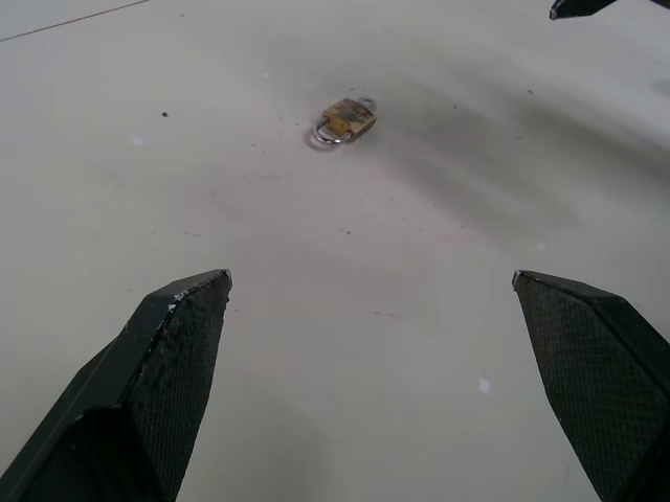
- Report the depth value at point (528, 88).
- 30.8cm
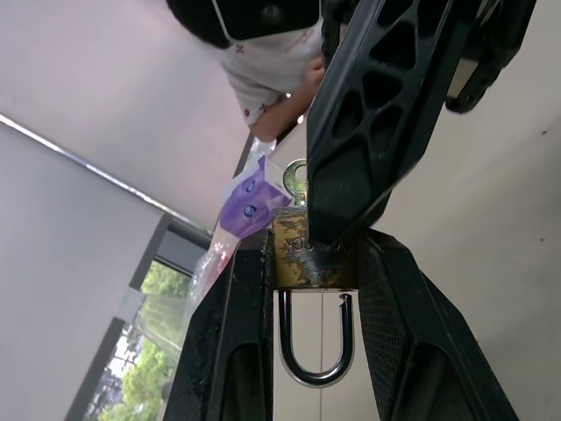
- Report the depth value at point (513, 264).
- 20.2cm
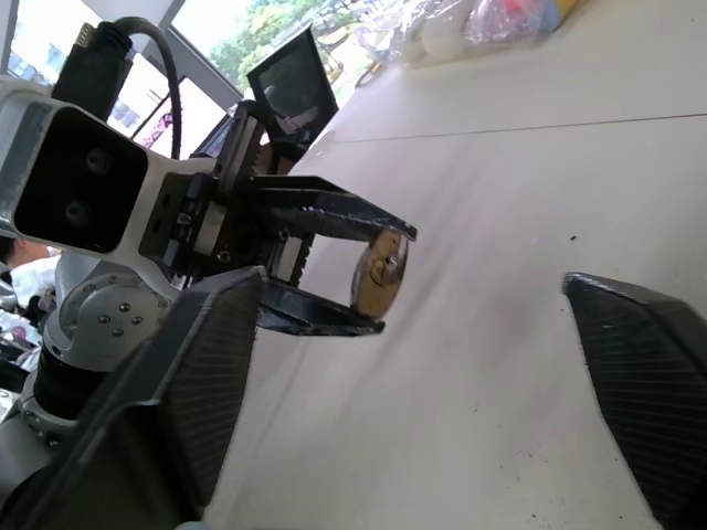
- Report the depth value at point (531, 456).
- 19.0cm
